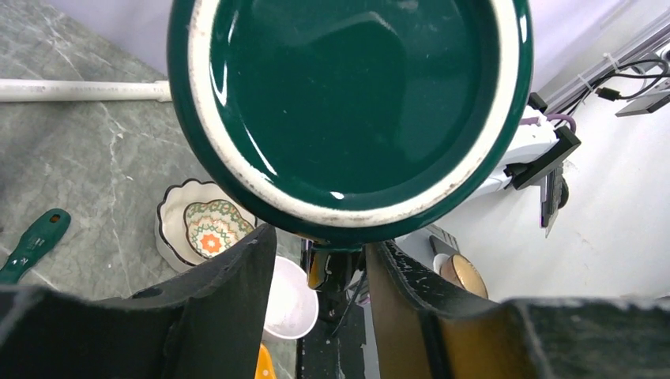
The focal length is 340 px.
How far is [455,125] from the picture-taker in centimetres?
9.3

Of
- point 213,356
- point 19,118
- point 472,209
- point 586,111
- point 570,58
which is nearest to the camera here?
point 213,356

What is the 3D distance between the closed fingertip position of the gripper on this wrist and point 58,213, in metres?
0.332

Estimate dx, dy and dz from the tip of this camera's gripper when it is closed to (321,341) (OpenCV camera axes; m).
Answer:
(-0.012, 0.200, 0.343)

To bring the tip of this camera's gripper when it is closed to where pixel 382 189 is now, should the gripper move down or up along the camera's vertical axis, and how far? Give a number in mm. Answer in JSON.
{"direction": "up", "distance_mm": 18}

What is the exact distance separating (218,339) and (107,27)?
0.693 metres

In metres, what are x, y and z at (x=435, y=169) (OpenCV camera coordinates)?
(0.028, -0.006, 0.092)

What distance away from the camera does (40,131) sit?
0.405m

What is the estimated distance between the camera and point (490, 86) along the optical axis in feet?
0.292

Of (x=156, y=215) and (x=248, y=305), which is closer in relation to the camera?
(x=248, y=305)

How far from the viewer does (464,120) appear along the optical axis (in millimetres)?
93

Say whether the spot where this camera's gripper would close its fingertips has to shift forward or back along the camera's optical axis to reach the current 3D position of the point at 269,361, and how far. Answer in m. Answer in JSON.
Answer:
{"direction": "forward", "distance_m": 0.231}

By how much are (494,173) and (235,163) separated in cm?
47.4

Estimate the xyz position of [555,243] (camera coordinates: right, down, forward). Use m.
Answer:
(0.802, 0.188, 1.222)

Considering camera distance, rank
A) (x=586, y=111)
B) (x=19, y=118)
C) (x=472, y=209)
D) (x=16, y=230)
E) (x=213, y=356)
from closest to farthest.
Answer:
1. (x=213, y=356)
2. (x=16, y=230)
3. (x=19, y=118)
4. (x=586, y=111)
5. (x=472, y=209)

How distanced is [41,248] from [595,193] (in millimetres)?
1359

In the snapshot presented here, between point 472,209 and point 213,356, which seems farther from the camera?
point 472,209

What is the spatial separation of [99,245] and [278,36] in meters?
0.390

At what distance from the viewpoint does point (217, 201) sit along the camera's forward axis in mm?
464

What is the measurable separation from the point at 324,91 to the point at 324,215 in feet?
0.107

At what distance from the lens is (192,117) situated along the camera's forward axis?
85 millimetres

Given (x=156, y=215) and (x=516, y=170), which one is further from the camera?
(x=516, y=170)

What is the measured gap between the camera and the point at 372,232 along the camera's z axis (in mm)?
91

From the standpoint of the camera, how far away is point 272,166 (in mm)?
90

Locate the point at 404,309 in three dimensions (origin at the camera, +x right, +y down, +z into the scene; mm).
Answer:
(14, 23, 67)

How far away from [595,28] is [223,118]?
0.839m

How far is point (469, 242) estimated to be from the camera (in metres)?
1.172
